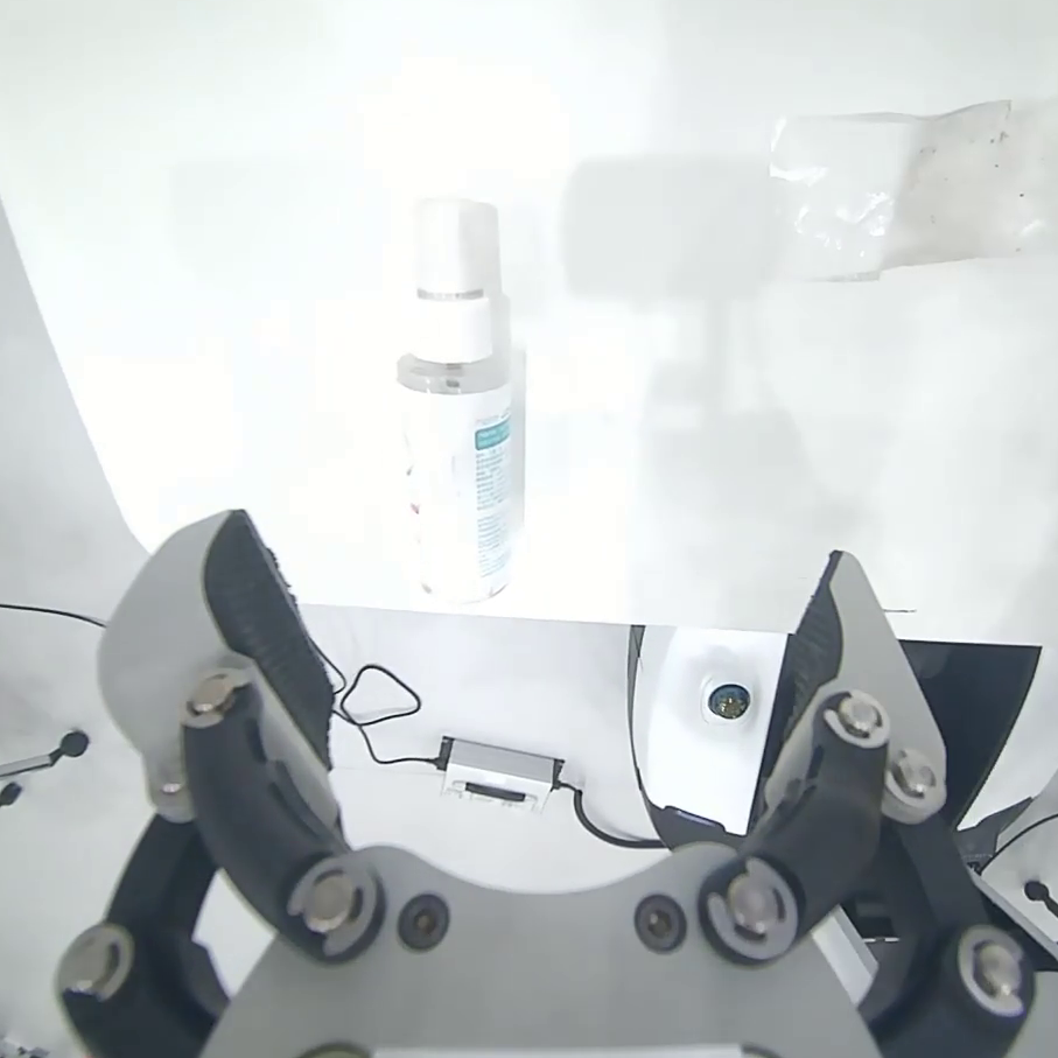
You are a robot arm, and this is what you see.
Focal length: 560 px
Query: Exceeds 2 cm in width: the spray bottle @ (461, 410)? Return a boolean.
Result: True
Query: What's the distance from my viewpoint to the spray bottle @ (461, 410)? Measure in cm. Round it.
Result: ~18 cm
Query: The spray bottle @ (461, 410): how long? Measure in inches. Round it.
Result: ~6 in
